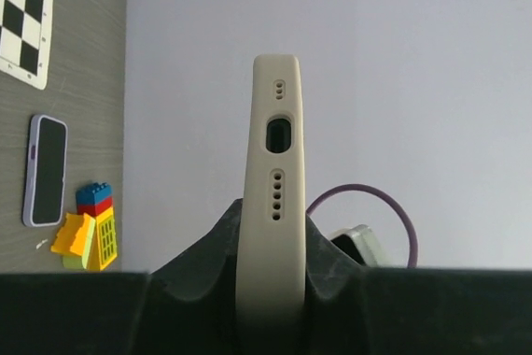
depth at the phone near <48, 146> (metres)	0.564
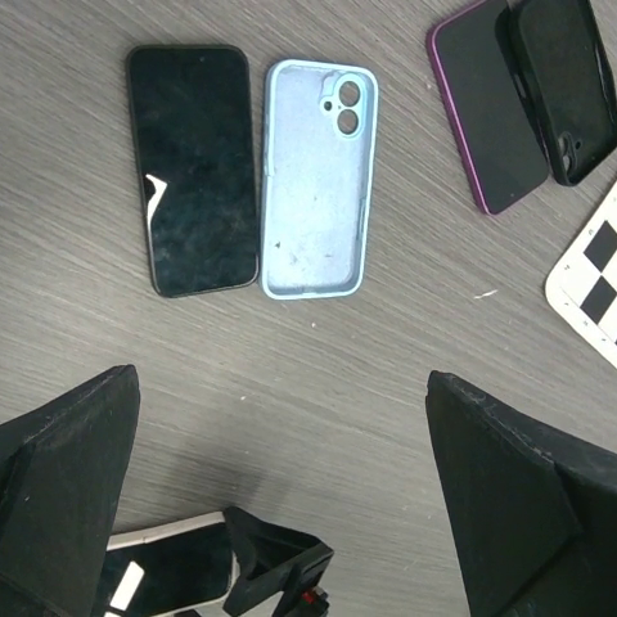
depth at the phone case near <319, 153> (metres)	0.366
